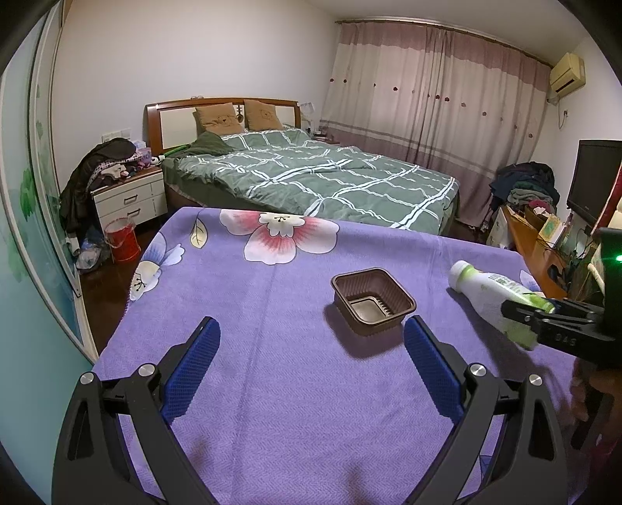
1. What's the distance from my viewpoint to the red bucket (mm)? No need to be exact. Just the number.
1216
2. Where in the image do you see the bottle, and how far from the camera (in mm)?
<490, 295>, 206 mm
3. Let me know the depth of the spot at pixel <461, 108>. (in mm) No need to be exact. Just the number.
1979
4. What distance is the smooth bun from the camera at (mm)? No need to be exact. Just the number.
smooth bun not found
